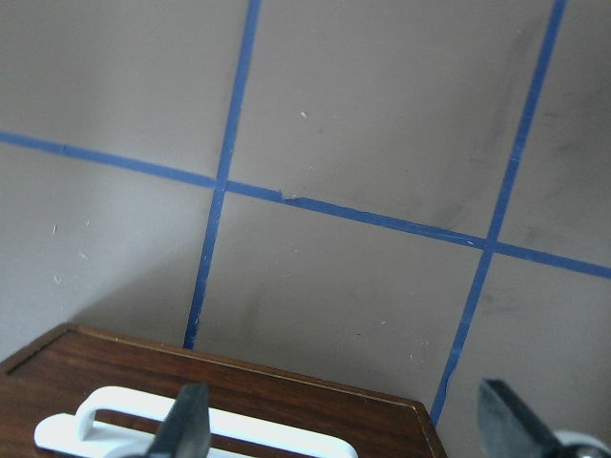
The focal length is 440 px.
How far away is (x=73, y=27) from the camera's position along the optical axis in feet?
1.189

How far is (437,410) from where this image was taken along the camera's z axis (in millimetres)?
421

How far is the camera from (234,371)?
1.286ft

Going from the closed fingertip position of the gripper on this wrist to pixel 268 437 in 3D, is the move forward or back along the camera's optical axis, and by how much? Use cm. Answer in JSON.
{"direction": "forward", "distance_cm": 10.2}

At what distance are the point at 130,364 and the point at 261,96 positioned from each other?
248 mm

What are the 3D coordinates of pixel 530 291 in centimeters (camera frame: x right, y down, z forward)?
(19.8, 5.9, 39.8)

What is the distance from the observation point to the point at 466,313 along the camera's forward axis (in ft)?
1.321

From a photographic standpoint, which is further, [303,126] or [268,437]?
[303,126]

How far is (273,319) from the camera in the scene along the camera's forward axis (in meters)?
0.407

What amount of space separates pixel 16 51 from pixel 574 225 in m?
0.500

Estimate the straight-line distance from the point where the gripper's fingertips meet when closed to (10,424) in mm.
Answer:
234

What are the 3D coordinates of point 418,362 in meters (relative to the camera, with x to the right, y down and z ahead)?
(0.100, 0.127, 0.412)

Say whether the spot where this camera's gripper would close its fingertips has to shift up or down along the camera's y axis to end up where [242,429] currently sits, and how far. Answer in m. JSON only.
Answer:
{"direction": "down", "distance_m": 0.058}

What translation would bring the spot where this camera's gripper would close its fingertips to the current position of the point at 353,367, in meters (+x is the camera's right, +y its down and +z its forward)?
(0.029, 0.073, 0.254)

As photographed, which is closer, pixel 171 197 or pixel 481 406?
pixel 481 406

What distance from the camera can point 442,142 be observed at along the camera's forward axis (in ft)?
1.232

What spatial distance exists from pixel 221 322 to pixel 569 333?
321 millimetres

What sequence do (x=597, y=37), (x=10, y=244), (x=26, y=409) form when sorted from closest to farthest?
(x=26, y=409) → (x=597, y=37) → (x=10, y=244)

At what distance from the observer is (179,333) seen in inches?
16.18

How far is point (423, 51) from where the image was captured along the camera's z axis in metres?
0.362

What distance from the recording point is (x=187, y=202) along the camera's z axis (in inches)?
15.29

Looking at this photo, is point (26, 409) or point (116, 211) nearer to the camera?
point (26, 409)

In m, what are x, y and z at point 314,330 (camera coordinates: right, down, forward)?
(0.003, 0.097, 0.408)

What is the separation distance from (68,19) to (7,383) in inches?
11.26

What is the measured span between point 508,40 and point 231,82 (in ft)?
0.756

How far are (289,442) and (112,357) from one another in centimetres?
18.5

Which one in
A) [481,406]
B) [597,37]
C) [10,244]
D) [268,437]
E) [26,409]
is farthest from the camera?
[10,244]
